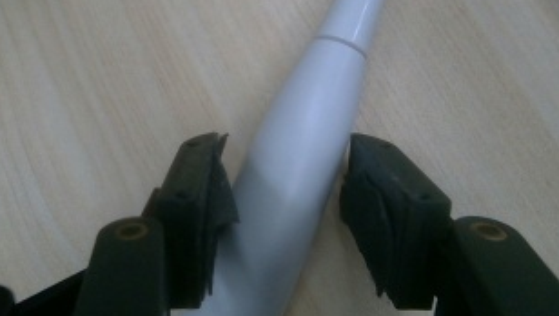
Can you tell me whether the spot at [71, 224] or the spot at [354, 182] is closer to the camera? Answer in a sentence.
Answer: Comparing the spot at [71, 224] with the spot at [354, 182], the nearer to the camera is the spot at [354, 182].
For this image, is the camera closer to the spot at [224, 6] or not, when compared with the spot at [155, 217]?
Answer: Nope.
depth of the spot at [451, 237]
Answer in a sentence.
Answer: The camera sees the spot at [451, 237] at a depth of 6.9 centimeters.
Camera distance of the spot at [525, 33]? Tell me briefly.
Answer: The spot at [525, 33] is at a depth of 12.2 centimeters.
